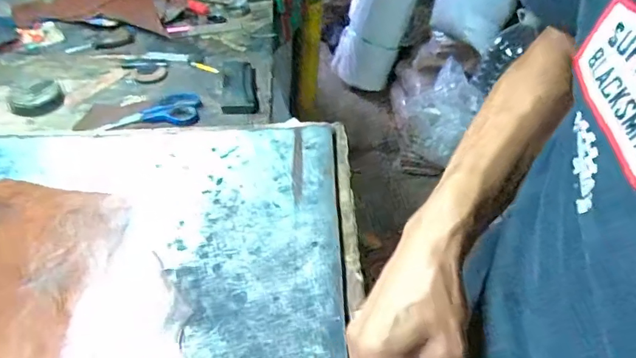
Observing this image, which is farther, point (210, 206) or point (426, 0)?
point (426, 0)

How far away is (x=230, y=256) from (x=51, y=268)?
0.615 feet

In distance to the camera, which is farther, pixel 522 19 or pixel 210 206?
pixel 522 19

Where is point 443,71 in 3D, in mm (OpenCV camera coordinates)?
(521, -445, 1918)

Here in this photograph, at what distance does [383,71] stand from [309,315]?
2051 mm

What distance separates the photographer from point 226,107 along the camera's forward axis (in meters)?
0.73

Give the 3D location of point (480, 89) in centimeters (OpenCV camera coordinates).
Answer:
(60.1, -33.2, 171.3)

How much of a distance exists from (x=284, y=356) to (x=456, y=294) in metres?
0.20

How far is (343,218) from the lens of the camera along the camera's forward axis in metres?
0.55

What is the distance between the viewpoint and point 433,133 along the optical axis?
5.650ft

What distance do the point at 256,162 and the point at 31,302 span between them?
290 millimetres

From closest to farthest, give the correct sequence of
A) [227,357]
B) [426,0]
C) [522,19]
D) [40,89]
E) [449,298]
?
[449,298] → [227,357] → [40,89] → [522,19] → [426,0]

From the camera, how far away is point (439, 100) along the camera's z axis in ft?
5.88

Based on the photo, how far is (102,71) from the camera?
825mm

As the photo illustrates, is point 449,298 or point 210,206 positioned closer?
point 449,298

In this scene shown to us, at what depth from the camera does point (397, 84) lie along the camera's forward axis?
2.26 meters

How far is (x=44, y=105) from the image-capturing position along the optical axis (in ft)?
2.42

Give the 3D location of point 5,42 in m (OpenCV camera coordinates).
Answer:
(-0.605, -0.264, 0.893)

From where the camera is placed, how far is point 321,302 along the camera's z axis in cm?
46.4

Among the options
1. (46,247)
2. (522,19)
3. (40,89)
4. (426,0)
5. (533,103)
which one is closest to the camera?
(533,103)

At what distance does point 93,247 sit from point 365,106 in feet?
6.46

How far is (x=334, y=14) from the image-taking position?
8.253ft

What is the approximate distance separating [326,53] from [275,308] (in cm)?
208.9
